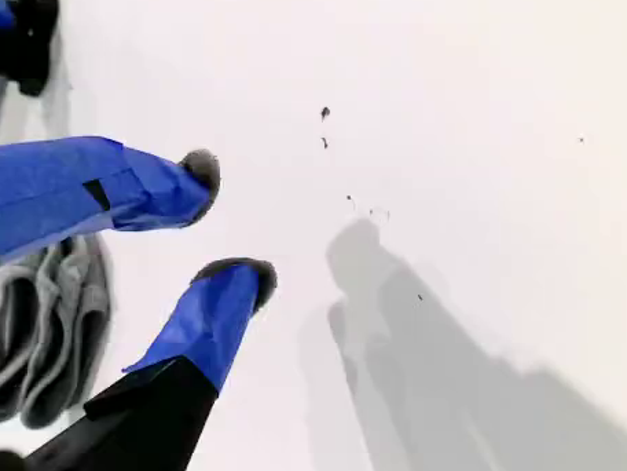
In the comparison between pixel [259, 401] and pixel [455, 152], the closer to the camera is pixel [455, 152].
